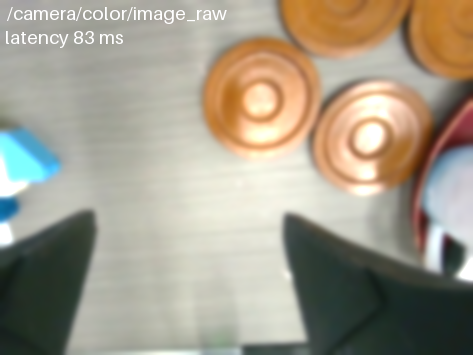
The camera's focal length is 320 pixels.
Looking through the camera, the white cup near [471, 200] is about 0.24 metres away.
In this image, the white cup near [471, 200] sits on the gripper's right.
